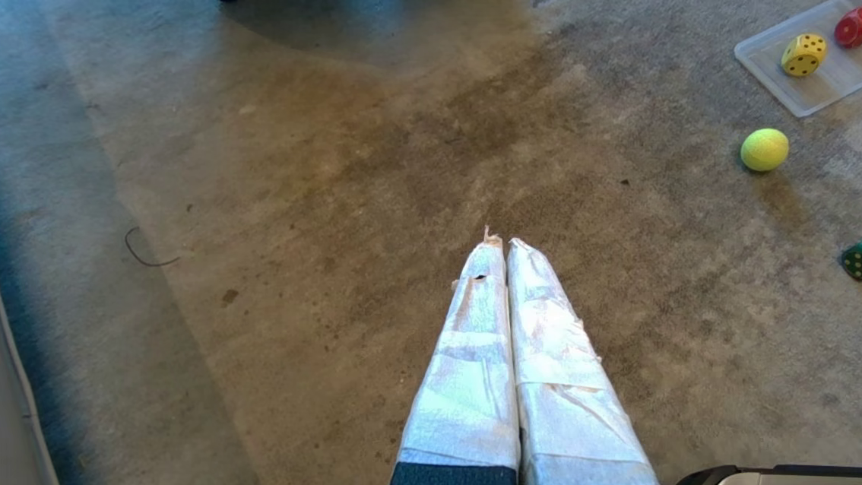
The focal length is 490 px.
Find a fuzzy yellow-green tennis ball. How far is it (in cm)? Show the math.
Pixel: (765, 143)
Opposite edges: (764, 128), (764, 170)
Size in pixels = 170 − 128 = 42 px
Actual size ≈ 6.4 cm
Distance = focal length × actual size ÷ size in pixels = 490 × 6.4 ÷ 42 = 74.7 cm
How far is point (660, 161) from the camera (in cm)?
80.9
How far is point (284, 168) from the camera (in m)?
0.804
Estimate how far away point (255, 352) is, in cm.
69.3
